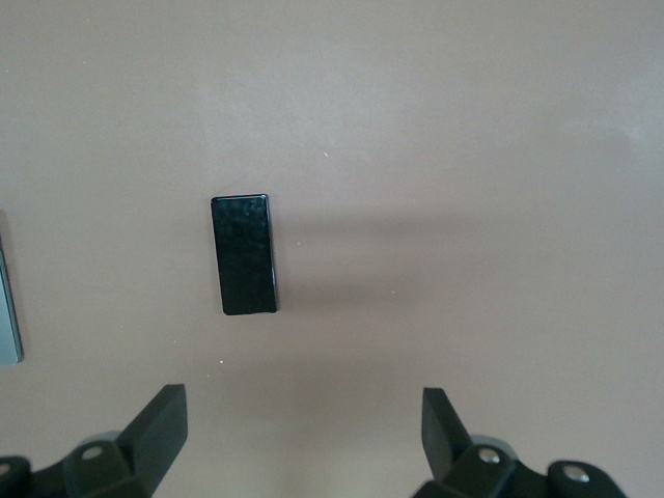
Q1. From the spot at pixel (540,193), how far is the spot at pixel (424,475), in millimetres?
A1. The straight-line distance between the spot at pixel (540,193) and the spot at pixel (424,475) is 449 mm.

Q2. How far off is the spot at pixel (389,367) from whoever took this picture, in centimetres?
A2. The distance between the lens and the spot at pixel (389,367) is 57.3 cm.

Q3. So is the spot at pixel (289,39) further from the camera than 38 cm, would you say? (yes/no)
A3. Yes.

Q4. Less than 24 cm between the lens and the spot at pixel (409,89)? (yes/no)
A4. No.

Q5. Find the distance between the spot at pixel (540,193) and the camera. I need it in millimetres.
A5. The spot at pixel (540,193) sits 531 mm from the camera.

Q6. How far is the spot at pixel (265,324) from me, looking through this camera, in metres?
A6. The camera is separated from the spot at pixel (265,324) by 0.554 m.

